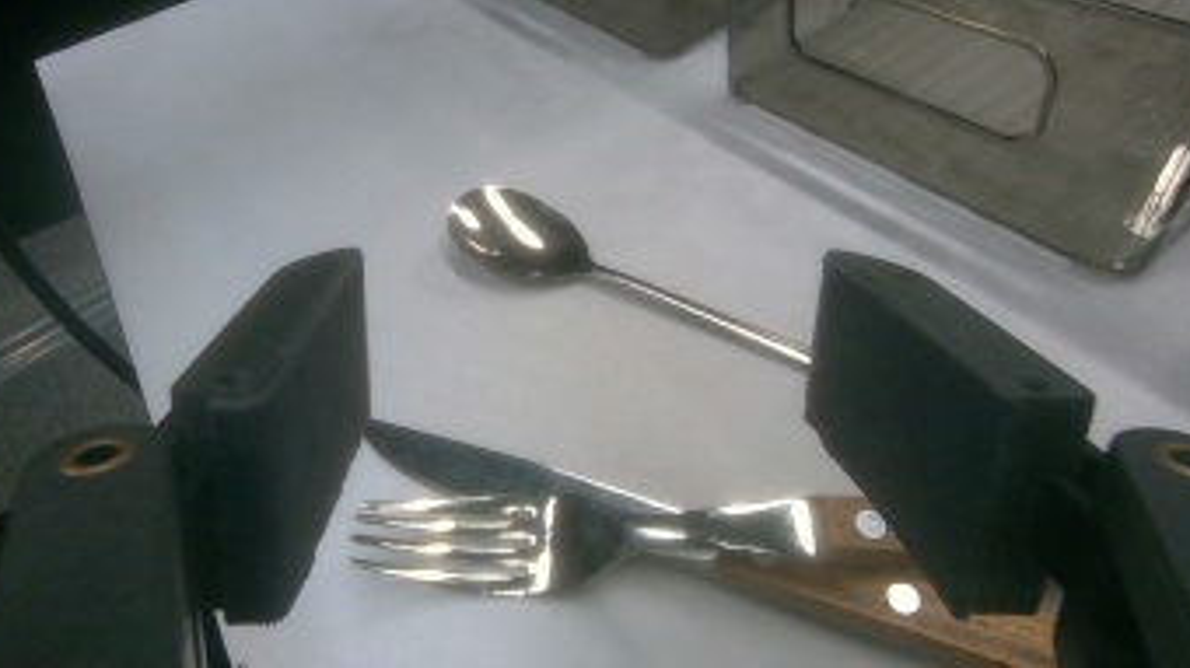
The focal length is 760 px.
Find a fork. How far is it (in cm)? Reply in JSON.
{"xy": [519, 547], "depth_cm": 18.4}
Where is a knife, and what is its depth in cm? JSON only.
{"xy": [862, 589], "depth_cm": 15.6}
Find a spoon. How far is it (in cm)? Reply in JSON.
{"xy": [523, 239], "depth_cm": 25.2}
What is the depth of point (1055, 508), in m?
0.068
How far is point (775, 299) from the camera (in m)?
0.227
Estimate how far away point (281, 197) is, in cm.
30.6
